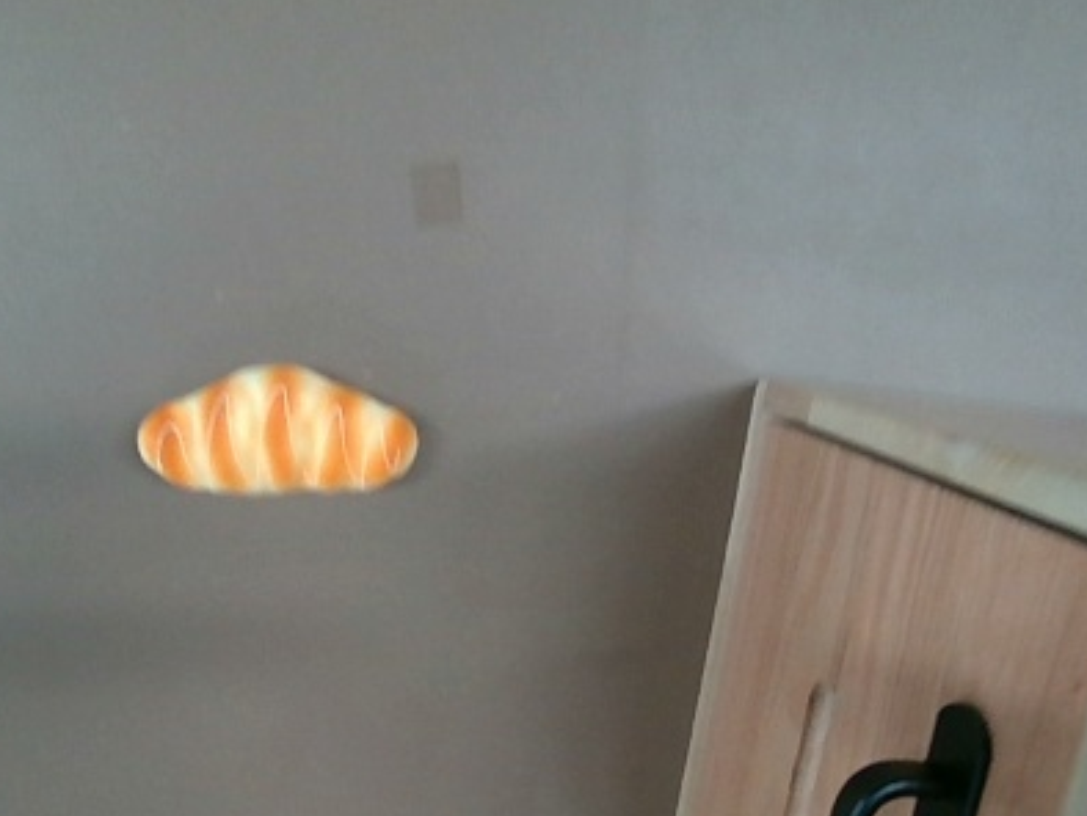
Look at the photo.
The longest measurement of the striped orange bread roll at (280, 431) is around 136 millimeters.
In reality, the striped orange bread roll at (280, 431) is 63 millimeters wide.
